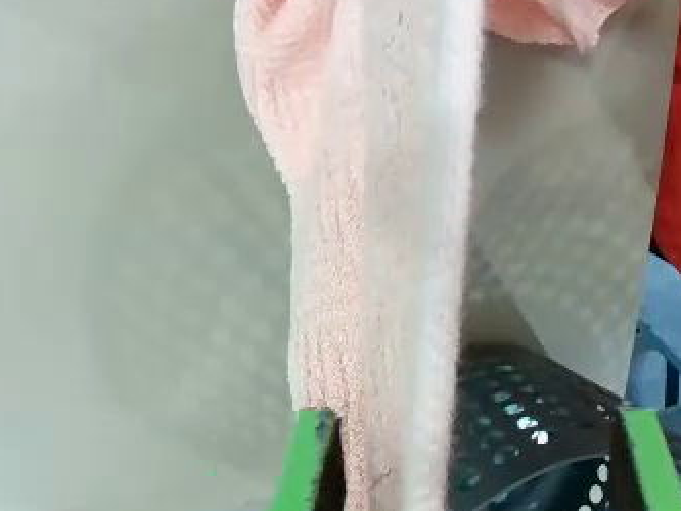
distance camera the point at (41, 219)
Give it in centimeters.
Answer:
About 45.1 centimeters.
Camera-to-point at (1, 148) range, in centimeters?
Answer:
About 43.3 centimeters.
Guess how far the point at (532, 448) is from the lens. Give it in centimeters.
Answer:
About 35.8 centimeters.
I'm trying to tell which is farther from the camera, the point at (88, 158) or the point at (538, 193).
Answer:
The point at (538, 193).
